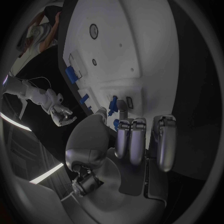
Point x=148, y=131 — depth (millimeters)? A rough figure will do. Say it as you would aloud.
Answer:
one hundred forty-seven millimetres
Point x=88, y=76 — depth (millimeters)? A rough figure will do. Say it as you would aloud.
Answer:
one hundred seventy-nine millimetres
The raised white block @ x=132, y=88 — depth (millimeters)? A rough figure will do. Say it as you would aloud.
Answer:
one hundred millimetres
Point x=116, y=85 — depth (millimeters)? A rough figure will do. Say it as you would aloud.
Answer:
one hundred thirty millimetres
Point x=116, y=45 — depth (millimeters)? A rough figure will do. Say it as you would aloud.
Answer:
sixty-seven millimetres
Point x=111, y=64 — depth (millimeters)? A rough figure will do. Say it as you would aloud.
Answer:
ninety-three millimetres
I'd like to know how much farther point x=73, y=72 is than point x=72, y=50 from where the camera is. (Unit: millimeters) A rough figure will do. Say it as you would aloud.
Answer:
sixty-three millimetres
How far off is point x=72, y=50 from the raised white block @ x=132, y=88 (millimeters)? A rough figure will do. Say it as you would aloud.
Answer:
two hundred fifteen millimetres
